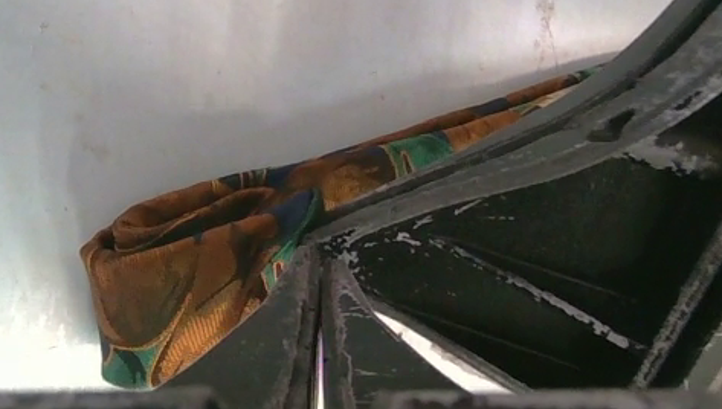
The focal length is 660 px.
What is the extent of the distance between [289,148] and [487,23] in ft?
0.288

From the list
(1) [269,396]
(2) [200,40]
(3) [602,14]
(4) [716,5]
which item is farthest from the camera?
(3) [602,14]

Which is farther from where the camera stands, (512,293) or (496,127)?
(496,127)

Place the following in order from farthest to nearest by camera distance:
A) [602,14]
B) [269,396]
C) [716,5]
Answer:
[602,14], [716,5], [269,396]

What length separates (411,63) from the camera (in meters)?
0.207

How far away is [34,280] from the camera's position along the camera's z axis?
0.148 metres

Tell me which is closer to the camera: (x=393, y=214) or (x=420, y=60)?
(x=393, y=214)

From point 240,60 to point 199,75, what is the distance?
0.041ft

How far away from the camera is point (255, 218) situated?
0.149 meters

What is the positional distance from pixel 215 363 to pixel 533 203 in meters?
0.074

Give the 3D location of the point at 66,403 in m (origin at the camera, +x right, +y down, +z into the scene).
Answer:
(-0.016, 0.011, 0.034)

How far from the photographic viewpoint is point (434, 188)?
142 mm

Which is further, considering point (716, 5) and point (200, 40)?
point (200, 40)

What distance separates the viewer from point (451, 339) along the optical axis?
150 mm

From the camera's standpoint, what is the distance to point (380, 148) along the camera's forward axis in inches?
7.72

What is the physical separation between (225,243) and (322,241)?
2.2 centimetres

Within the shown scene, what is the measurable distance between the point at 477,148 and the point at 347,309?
0.062 m

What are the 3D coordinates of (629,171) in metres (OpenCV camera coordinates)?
(0.050, -0.006, 0.124)

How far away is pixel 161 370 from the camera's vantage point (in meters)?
0.139

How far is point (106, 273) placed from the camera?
0.139 meters

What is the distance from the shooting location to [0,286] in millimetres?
143

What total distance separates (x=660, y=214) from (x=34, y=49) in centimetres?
13.2

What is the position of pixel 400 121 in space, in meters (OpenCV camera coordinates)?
(0.012, -0.026, 0.209)
